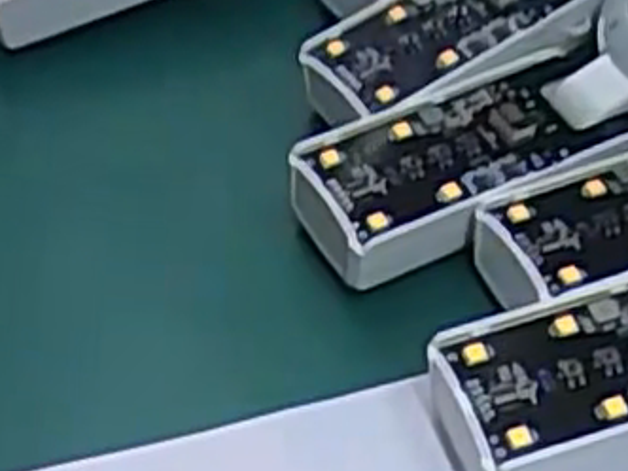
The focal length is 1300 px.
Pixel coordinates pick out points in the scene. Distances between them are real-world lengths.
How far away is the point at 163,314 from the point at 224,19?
13.1 centimetres

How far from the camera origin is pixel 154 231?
51.3 centimetres

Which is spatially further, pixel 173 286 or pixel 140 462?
pixel 173 286

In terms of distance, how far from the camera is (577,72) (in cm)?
42.5

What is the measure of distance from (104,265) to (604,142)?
226mm

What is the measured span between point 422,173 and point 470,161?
17 millimetres

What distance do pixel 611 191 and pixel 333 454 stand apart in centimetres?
11.5

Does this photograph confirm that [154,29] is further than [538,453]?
Yes

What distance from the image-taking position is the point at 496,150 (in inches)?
15.87

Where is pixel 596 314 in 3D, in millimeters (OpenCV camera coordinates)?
(75, 21, 351)

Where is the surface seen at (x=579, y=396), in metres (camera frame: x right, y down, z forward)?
(0.067, 0.041, 0.337)

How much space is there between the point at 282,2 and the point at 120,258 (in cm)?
13.0

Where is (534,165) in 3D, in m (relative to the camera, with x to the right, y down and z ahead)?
(0.066, -0.021, 0.398)

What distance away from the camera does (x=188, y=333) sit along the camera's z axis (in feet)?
1.778

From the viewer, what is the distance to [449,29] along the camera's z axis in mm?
431

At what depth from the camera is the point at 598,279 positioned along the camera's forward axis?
361 millimetres

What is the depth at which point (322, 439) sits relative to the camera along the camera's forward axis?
360 millimetres

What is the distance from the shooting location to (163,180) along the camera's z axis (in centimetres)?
49.8

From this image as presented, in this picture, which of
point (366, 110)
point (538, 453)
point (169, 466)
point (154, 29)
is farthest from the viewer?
point (154, 29)

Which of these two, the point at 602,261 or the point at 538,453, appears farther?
the point at 602,261

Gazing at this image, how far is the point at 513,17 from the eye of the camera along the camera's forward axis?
435mm

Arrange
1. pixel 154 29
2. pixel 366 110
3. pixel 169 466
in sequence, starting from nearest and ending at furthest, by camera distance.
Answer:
pixel 169 466 → pixel 366 110 → pixel 154 29

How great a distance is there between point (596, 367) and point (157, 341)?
0.249m
